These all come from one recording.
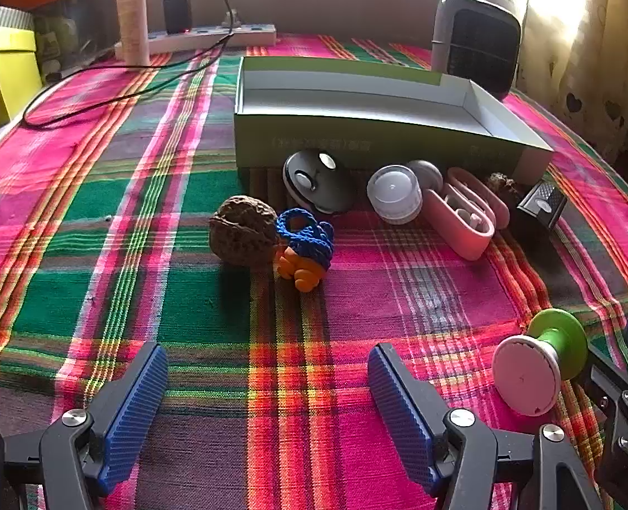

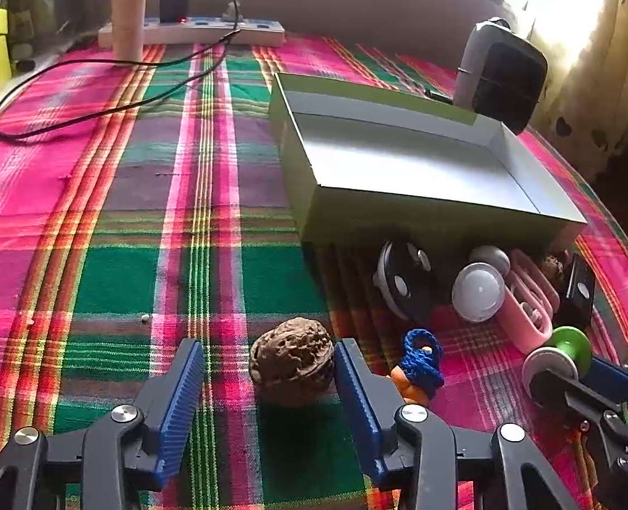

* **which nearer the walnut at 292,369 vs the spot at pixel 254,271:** the walnut at 292,369
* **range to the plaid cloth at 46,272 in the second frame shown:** 0.123 metres
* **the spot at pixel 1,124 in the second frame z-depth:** 0.184 metres
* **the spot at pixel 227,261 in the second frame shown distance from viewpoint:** 0.154 metres
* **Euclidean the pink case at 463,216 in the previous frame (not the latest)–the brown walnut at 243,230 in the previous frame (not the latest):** 0.118 metres
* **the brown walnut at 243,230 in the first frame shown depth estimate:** 0.134 metres
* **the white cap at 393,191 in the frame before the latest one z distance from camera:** 0.168 metres
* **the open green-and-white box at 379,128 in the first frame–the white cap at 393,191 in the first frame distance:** 0.048 metres
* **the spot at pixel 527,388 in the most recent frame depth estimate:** 0.142 metres
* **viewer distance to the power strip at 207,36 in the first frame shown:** 0.417 metres
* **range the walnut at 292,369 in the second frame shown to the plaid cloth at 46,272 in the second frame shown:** 0.122 metres
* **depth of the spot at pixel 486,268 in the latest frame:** 0.155 metres
